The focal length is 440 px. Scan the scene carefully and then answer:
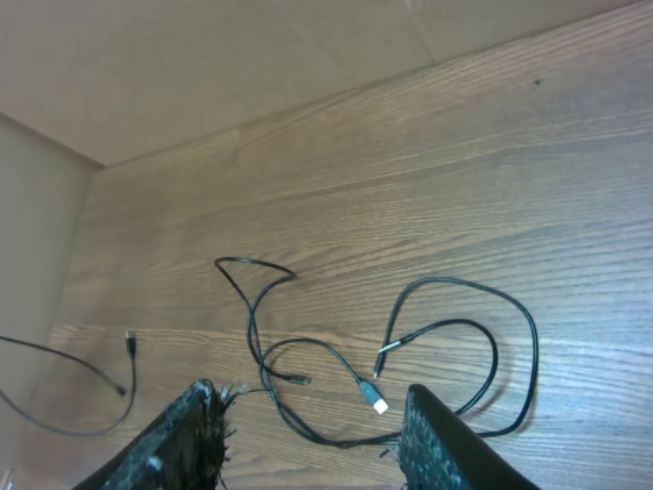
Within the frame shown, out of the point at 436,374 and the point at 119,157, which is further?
the point at 119,157

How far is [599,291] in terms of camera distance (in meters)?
0.433

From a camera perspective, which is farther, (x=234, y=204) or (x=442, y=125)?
(x=234, y=204)

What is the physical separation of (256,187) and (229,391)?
328 millimetres

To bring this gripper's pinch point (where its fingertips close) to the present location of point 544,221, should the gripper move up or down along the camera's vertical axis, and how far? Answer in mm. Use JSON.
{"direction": "up", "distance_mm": 60}

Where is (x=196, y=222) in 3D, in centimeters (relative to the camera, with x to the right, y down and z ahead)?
(-23.7, -4.1, 80.1)

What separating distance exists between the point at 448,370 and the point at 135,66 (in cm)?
63.6

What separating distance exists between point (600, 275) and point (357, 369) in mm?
284

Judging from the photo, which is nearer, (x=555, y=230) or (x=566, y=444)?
(x=566, y=444)

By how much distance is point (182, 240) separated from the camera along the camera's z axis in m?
0.805

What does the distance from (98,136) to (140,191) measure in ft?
0.461

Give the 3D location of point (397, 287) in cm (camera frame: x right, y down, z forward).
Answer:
(8.8, 5.3, 55.0)

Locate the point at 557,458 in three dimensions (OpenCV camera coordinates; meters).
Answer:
(0.214, 0.198, 0.412)

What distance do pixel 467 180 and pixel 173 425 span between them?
1.711 ft

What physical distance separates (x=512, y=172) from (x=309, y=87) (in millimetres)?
343

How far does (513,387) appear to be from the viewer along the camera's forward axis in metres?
0.449

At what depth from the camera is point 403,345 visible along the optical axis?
0.524m

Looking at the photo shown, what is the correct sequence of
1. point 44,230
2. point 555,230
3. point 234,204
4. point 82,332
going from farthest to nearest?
point 44,230 → point 82,332 → point 234,204 → point 555,230

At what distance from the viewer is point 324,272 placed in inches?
24.21

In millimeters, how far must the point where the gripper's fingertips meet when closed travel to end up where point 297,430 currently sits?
513

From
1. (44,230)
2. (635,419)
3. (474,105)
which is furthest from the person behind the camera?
(44,230)

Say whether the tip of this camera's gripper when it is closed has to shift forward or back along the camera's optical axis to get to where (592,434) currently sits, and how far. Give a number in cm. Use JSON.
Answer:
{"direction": "forward", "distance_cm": 30.8}

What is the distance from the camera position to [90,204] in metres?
1.043

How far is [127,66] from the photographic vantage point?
0.687 metres

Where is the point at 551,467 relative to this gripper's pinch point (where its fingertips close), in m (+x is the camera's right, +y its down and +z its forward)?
(0.211, 0.173, 0.317)

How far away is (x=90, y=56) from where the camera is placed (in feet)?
2.212

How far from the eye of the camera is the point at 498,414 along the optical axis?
0.448 m
